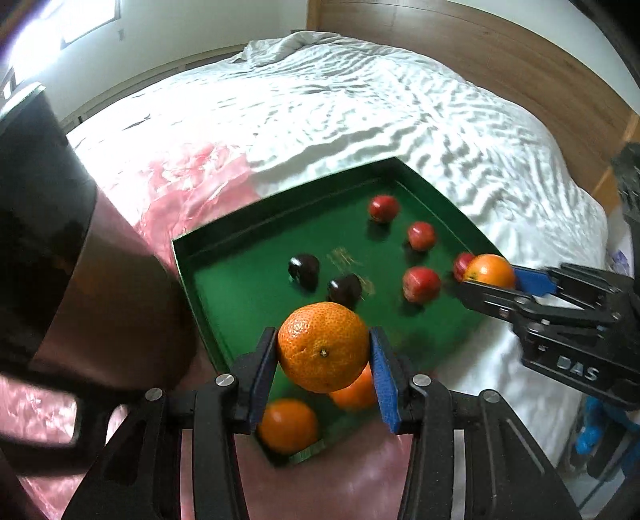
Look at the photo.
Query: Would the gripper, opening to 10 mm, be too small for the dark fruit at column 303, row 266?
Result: yes
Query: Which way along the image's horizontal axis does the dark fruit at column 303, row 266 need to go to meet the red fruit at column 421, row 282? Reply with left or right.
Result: right
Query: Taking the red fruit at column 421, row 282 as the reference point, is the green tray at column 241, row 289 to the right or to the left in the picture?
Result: left
